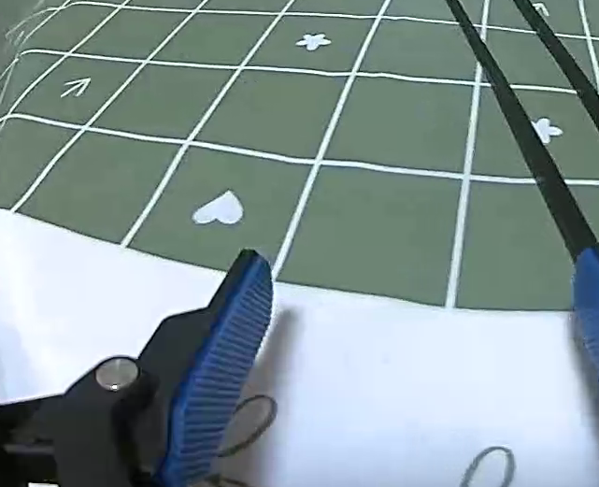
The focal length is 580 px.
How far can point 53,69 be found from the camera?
25.1cm

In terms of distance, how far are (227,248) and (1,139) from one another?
125mm

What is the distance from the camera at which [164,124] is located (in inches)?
8.35

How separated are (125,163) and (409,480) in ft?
0.466

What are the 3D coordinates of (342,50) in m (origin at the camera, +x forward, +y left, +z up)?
(0.233, -0.017, 0.081)

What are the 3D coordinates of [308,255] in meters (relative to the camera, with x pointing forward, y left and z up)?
(0.164, -0.003, -0.003)

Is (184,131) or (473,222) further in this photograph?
(184,131)

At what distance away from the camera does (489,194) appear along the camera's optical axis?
0.549 ft

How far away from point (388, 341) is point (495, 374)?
27mm

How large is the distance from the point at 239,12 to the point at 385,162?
0.136 meters

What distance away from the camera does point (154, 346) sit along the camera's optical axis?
0.095 metres

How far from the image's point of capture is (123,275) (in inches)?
6.44

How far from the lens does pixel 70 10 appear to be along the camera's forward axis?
294mm

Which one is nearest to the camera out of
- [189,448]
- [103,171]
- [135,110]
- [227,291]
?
[189,448]

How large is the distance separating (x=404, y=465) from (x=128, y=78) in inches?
7.63

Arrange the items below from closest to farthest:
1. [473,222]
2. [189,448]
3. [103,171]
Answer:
[189,448]
[473,222]
[103,171]

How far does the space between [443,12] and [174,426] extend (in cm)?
22.9

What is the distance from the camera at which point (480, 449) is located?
0.379 ft

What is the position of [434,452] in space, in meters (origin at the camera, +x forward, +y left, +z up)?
(0.117, -0.027, -0.046)

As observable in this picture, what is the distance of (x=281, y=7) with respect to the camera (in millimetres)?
267

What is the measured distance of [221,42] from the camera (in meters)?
0.250

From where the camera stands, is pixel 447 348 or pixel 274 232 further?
pixel 274 232

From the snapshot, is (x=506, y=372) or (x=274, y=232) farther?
(x=274, y=232)
